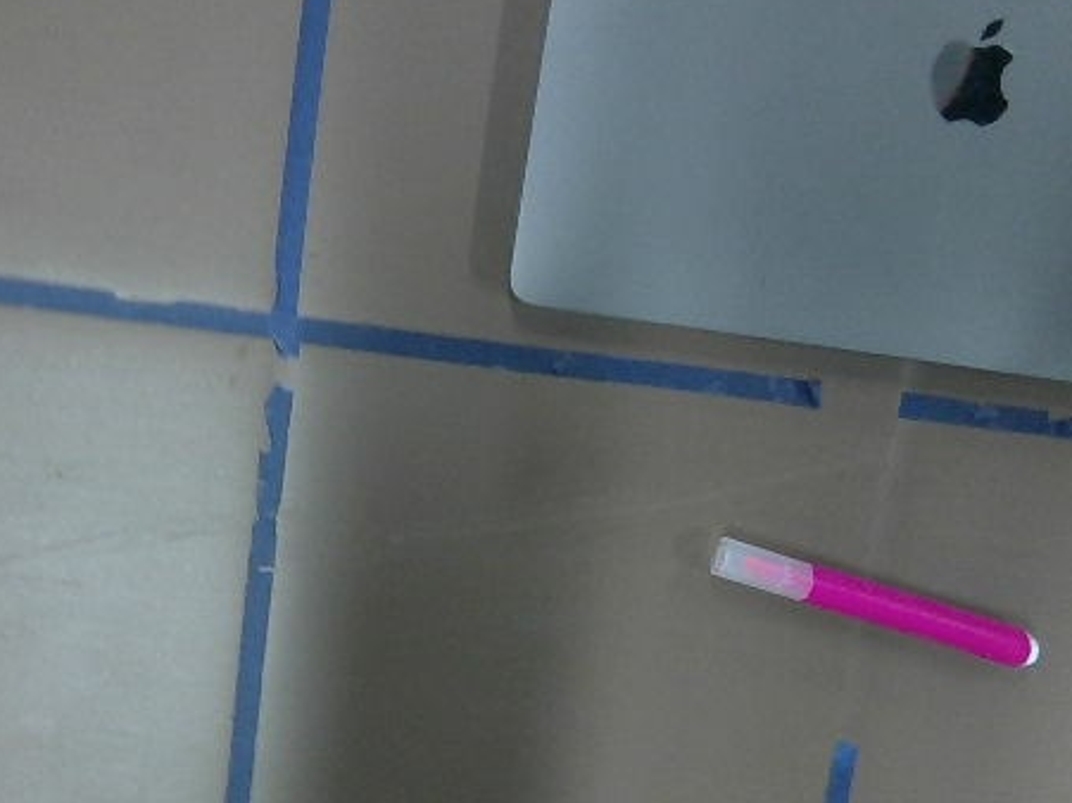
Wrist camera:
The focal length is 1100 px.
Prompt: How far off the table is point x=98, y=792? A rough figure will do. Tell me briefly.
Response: Point x=98, y=792 is 0 centimetres above the table.

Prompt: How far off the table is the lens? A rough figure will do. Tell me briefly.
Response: The lens's height over the table is 42 centimetres.

